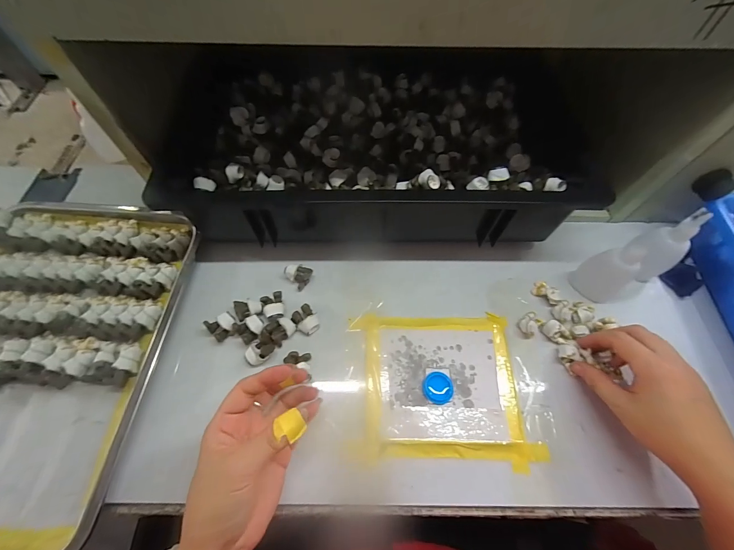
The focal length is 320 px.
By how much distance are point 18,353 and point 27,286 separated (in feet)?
0.259

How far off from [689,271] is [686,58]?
22.3 cm

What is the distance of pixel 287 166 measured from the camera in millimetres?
391

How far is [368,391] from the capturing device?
1.030ft

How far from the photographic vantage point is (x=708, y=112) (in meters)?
0.298

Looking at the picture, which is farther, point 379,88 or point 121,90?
point 379,88

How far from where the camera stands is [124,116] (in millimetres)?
297

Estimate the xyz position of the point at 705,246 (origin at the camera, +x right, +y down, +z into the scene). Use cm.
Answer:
(39.8, -3.3, 37.4)

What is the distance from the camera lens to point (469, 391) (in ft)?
1.037

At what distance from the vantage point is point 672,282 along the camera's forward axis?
0.375 metres

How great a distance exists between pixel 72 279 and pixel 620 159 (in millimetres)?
630

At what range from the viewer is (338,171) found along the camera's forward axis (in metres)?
0.374

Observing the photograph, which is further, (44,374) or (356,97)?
(356,97)

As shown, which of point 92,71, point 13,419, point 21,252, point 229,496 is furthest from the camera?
point 21,252

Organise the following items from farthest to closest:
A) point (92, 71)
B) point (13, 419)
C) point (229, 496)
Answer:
point (13, 419)
point (92, 71)
point (229, 496)

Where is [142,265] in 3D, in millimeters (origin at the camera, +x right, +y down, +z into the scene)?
(-250, -11, 354)

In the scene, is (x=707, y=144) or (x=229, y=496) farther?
(x=707, y=144)

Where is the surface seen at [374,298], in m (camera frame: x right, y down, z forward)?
(0.008, 0.027, 0.366)

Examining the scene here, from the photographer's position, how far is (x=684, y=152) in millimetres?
330

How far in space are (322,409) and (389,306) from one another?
12.8 centimetres

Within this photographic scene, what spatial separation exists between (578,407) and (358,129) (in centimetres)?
42.3

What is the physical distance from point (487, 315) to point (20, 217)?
56.8 cm

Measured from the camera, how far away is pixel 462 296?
368 mm
